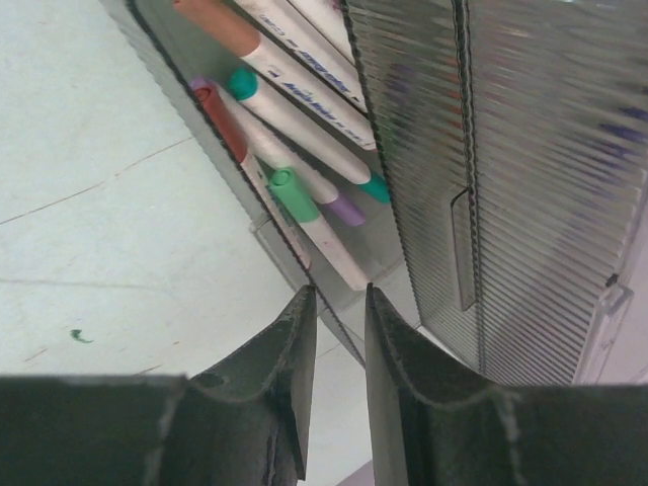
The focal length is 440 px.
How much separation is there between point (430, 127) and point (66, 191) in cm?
14.2

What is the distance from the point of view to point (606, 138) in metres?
0.087

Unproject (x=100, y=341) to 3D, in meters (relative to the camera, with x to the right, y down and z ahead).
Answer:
(-0.111, 0.049, 0.222)

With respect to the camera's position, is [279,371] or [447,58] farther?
[447,58]

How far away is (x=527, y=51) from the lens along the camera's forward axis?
3.63 inches

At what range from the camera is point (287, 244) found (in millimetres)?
181

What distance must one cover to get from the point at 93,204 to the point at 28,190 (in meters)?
0.023

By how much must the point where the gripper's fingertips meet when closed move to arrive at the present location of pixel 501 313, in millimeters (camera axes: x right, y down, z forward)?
(65, 11, 21)

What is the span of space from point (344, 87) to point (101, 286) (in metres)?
0.145

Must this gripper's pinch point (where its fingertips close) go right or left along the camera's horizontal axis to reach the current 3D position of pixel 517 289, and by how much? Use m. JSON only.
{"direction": "right", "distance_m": 0.061}

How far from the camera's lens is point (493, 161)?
122 mm

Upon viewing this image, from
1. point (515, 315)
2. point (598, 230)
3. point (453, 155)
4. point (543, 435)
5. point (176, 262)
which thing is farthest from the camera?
point (176, 262)

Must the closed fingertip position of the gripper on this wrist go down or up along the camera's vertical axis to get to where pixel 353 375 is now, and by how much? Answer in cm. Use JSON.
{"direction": "down", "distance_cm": 9.9}

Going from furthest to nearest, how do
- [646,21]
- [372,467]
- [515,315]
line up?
1. [372,467]
2. [515,315]
3. [646,21]

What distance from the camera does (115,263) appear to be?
20.5 cm

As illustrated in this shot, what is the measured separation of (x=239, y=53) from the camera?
168 mm

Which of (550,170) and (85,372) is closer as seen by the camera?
(550,170)

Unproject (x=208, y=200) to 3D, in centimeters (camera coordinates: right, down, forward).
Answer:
(-5.6, -2.0, 21.4)

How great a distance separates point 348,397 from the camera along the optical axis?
0.399 m

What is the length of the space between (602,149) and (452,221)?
0.074 metres

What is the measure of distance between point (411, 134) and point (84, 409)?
139 mm

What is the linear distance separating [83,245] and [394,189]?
0.137 metres

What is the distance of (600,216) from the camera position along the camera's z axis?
99 mm

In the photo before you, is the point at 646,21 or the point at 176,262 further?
the point at 176,262

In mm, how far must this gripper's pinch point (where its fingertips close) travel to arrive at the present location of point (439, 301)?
99

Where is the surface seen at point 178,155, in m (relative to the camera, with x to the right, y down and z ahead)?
(-0.064, -0.038, 0.194)

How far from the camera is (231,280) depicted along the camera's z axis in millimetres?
249
